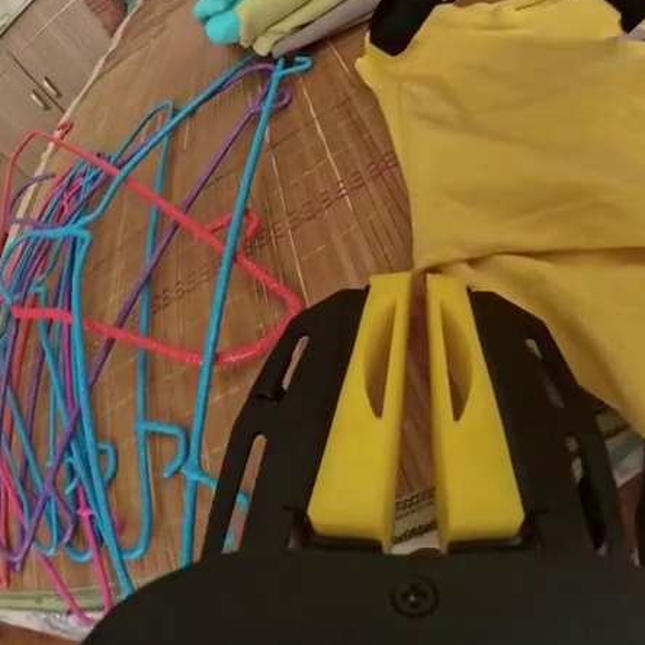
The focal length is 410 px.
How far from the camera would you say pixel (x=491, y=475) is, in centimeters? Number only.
6.7
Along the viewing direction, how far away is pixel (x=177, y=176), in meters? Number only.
0.345
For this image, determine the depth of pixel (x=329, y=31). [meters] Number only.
0.326
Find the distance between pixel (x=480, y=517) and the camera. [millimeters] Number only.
62
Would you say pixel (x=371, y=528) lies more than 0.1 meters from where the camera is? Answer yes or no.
No.
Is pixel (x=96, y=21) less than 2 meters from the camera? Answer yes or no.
Yes.
